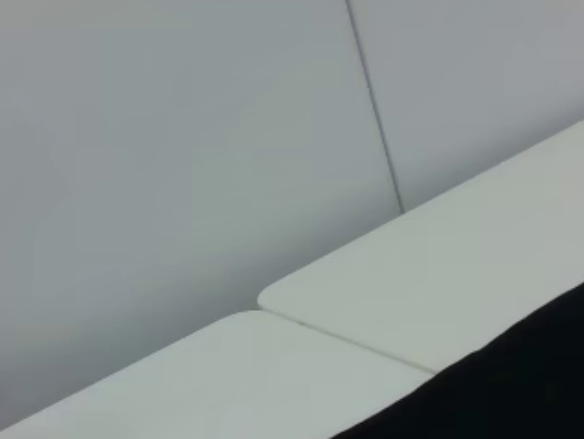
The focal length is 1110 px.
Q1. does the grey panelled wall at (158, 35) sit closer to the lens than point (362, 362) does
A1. no

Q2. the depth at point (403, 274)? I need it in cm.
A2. 81.2

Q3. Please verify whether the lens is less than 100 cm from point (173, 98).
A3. yes

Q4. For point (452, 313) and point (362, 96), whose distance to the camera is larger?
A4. point (362, 96)

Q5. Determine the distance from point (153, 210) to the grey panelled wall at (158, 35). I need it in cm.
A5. 13.2

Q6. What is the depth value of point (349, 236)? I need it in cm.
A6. 94.2

